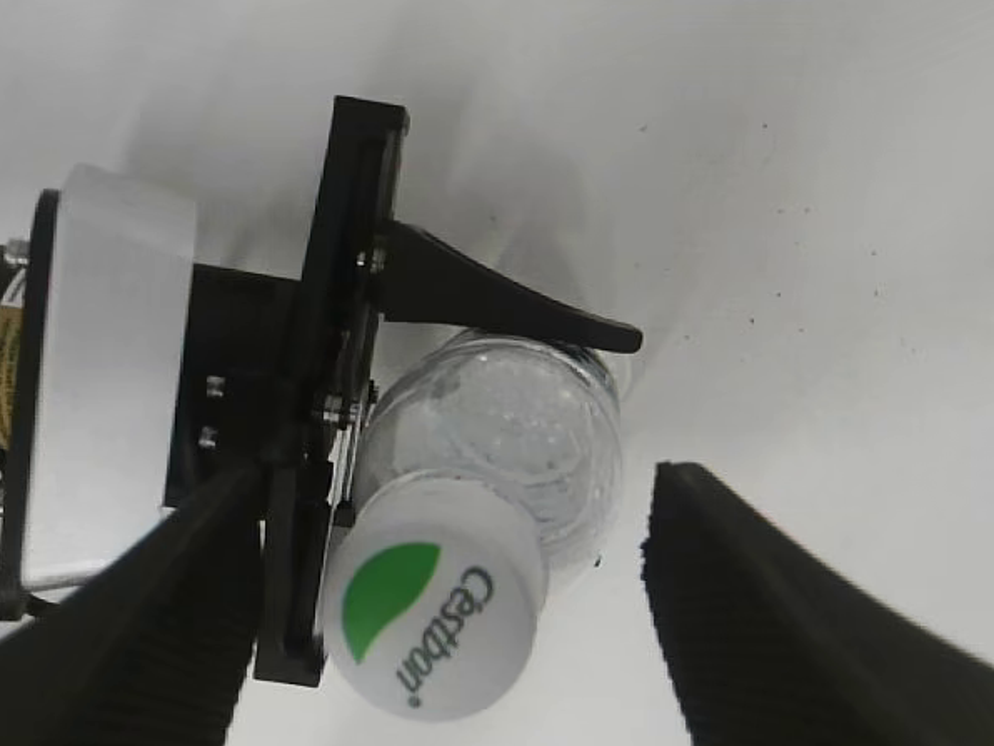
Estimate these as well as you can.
The white cap, left or right of the fingertips, and how much? Reply in plain English.
Answer: The lateral offset of the white cap from the gripper fingertips is 0.003 m to the left.
how much left or right till im lined up with the bottle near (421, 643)
Reply in plain English.
Answer: The left/right gap between the gripper fingers and the bottle measures 0.005 m to the left.
Camera frame question: should the TCP go up or down to point at the bottle? Reply in plain English.
Answer: Going by the hand-eye camera, the hand must shift toward the bottle down.
Report the white cap's offset above or below the gripper's aim line in the tool frame. Reply in plain English.
Answer: In tool coordinates, the vertical delta from the gripper's pointing axis to the white cap is 0.003 m down.
